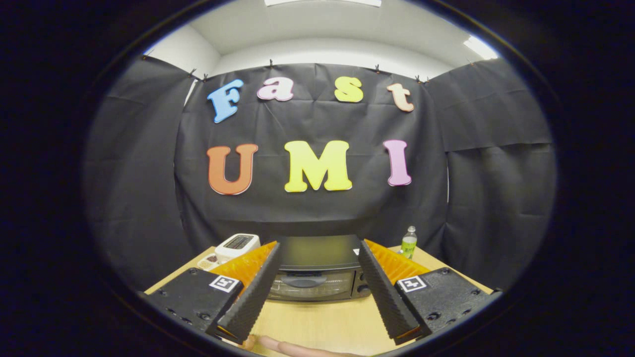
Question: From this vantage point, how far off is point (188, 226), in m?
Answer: ~0.712 m

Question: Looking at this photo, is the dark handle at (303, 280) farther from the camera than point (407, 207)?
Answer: no

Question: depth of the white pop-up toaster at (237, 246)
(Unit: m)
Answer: ~0.498 m

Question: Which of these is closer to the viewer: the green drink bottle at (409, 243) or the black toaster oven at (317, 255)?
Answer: the black toaster oven

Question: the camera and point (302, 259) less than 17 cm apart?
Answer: no

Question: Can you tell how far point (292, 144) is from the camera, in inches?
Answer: ~34.0 in

